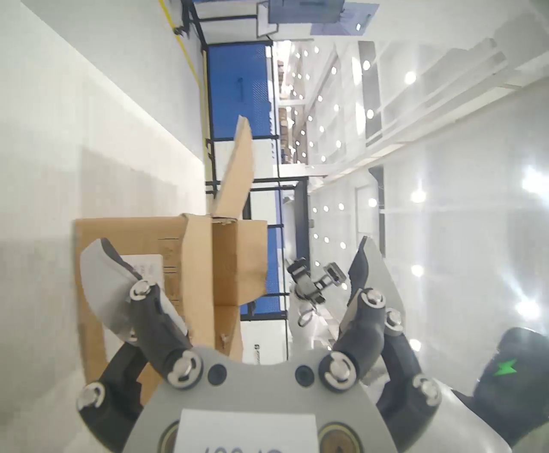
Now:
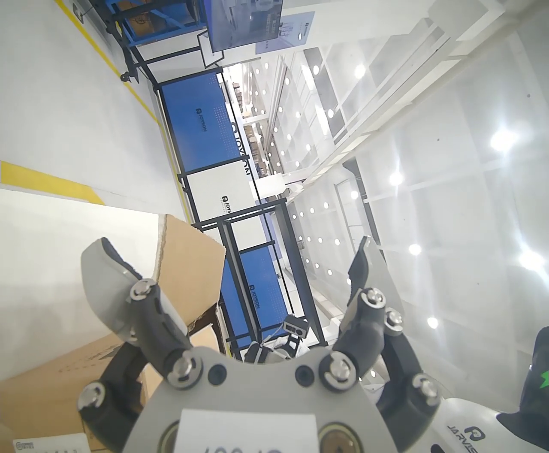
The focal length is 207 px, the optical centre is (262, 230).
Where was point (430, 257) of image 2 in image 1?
[430, 281]
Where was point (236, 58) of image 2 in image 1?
[290, 34]
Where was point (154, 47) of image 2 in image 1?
[211, 6]
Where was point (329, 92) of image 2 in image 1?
[374, 92]
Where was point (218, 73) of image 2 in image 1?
[268, 47]
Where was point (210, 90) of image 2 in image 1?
[255, 62]
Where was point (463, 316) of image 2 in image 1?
[446, 343]
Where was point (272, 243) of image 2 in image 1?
[281, 226]
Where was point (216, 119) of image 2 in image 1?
[254, 93]
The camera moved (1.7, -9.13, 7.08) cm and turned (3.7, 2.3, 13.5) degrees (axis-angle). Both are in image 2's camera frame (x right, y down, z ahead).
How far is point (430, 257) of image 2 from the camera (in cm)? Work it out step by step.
Same point in image 1: (430, 281)
Lens distortion: too large to triangulate
Depth by eye ≈ 408.0 cm
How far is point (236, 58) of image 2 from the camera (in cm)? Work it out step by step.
Same point in image 1: (290, 34)
Lens distortion: too large to triangulate
Depth by eye ≈ 303.5 cm
